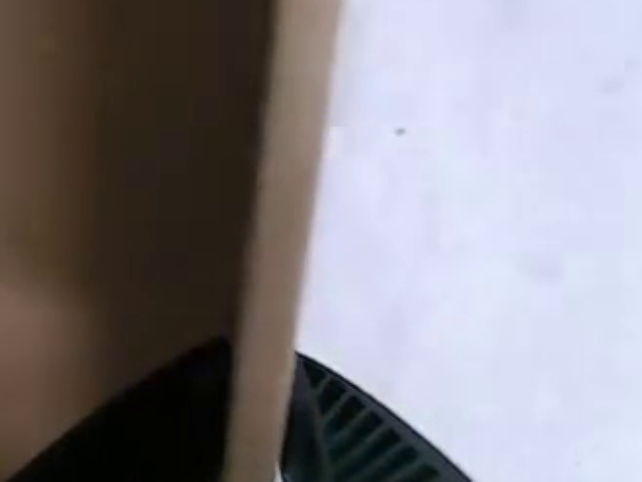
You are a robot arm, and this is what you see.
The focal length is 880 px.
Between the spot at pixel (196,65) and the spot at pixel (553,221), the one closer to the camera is the spot at pixel (196,65).
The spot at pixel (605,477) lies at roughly 169 mm from the camera.
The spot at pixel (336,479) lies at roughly 102 mm from the camera.
